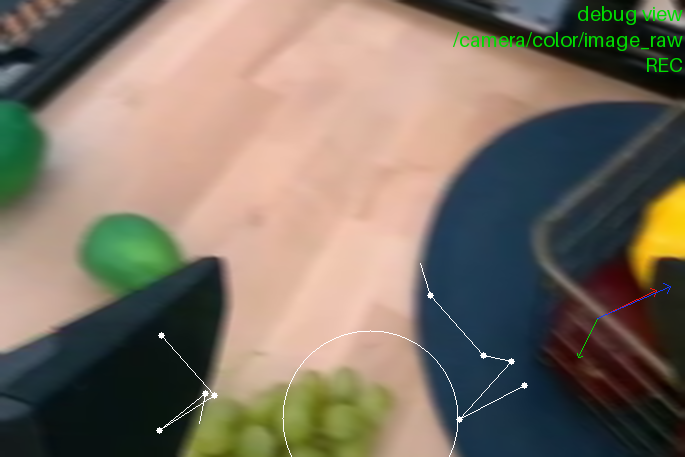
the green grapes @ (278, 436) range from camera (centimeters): 28.9
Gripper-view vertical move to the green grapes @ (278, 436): down
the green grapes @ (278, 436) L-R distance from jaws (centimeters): left by 6.2
